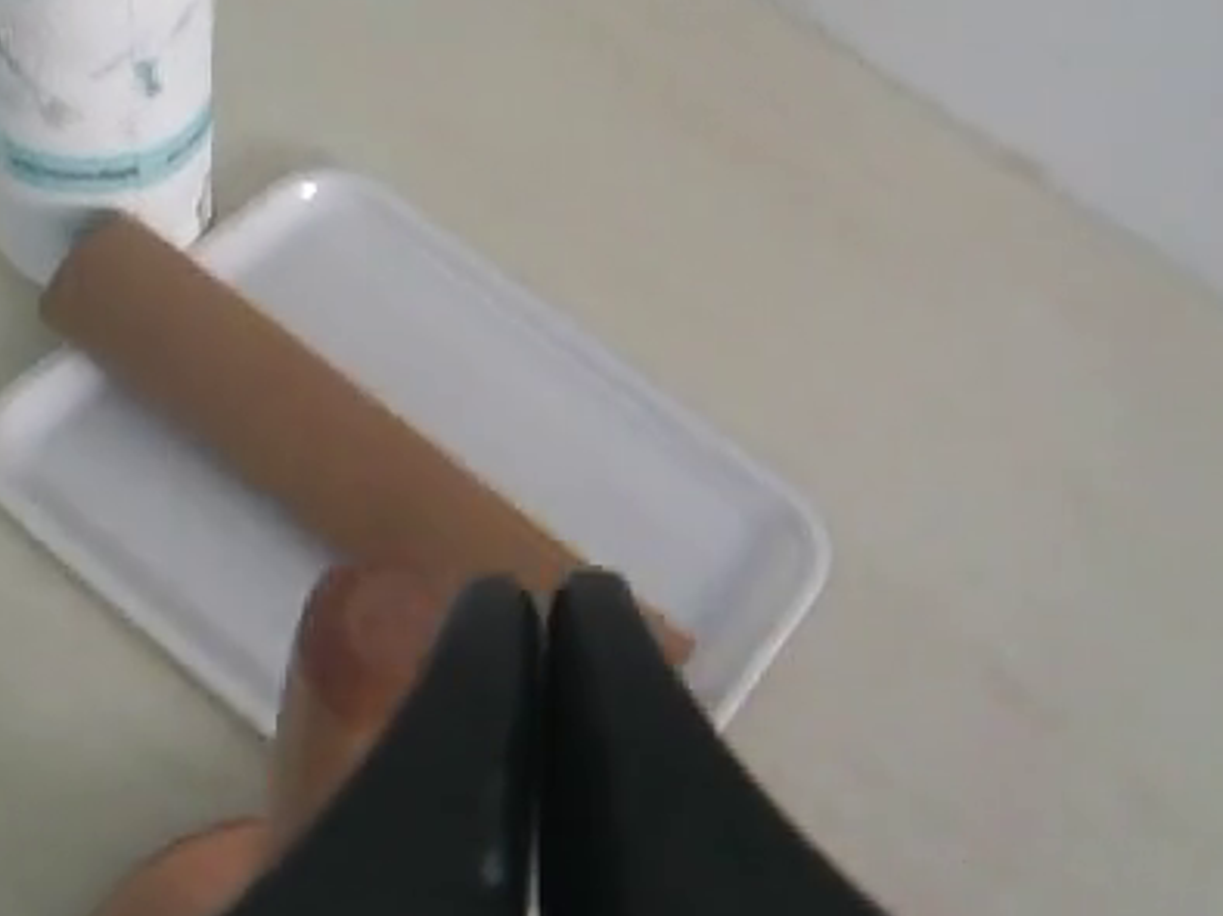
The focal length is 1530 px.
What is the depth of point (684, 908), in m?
0.073
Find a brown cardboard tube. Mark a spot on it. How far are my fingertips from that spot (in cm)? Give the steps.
Where the fingertips would meet: pixel (553, 685), depth ~ 12.0 cm
Brown cardboard tube: pixel (175, 333), depth ~ 51.7 cm
Forward = object depth - fingertip depth = 51.7 - 12.0 = 39.7 cm
Right of the fingertips ~ -12.9 cm
Down from the fingertips ~ -1.3 cm
Distance = sqrt(forward**2 + right**2 + down**2) = sqrt(39.7**2 + (-12.9)**2 + (-1.3)**2) = 41.8 cm
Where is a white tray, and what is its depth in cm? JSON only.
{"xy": [464, 355], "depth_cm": 59.6}
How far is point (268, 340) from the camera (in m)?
0.521
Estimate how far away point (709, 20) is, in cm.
74.7
